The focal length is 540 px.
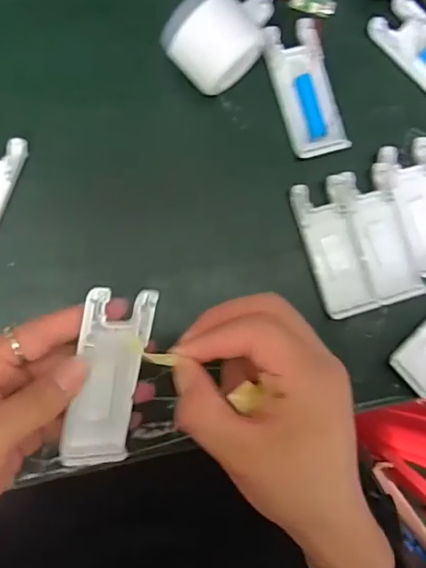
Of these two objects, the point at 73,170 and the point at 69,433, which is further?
the point at 73,170

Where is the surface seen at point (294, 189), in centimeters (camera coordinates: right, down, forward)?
(6.1, -7.2, 41.7)

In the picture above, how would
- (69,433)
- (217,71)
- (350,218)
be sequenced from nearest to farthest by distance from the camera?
(69,433) < (217,71) < (350,218)

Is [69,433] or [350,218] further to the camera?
[350,218]

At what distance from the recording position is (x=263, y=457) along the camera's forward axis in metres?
0.26

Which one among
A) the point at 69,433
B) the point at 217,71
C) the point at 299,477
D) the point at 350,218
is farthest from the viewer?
the point at 350,218

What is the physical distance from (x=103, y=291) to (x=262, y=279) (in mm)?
167

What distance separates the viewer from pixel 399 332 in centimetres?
42.9

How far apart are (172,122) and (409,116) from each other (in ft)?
0.63

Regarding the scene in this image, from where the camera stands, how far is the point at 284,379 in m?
0.26

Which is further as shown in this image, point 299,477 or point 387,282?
point 387,282

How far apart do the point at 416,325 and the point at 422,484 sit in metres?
0.84

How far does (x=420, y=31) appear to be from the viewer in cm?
44.6

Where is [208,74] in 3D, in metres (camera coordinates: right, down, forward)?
(-0.004, -0.150, 0.389)

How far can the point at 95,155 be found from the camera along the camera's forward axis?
1.354 ft

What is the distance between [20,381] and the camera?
0.28 meters

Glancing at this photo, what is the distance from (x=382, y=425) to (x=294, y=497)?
83.0 centimetres

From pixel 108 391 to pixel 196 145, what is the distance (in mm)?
212

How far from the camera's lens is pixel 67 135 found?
40.4 centimetres

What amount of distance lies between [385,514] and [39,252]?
29.7 cm

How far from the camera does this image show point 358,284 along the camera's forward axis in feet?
1.39

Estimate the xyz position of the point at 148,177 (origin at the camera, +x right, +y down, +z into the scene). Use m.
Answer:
(-0.051, -0.084, 0.425)

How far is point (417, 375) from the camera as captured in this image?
421 millimetres
